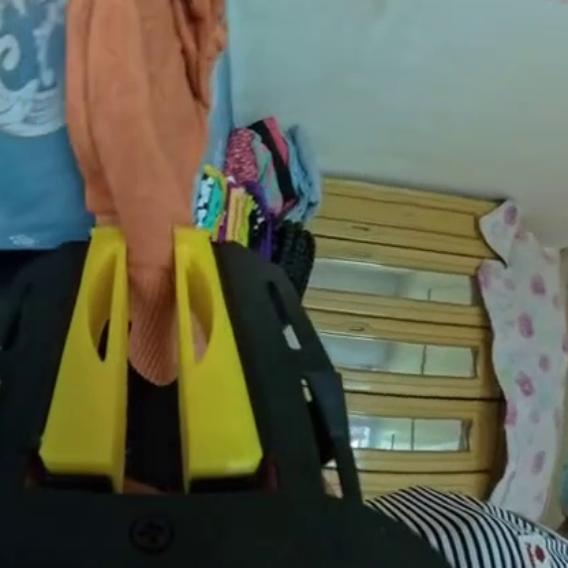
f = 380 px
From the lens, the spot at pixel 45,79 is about 0.18 m away.
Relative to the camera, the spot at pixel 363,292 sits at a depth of 2.10 m.
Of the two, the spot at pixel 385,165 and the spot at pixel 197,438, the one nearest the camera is the spot at pixel 197,438.
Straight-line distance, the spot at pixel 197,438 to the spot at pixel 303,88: 1.70 m.
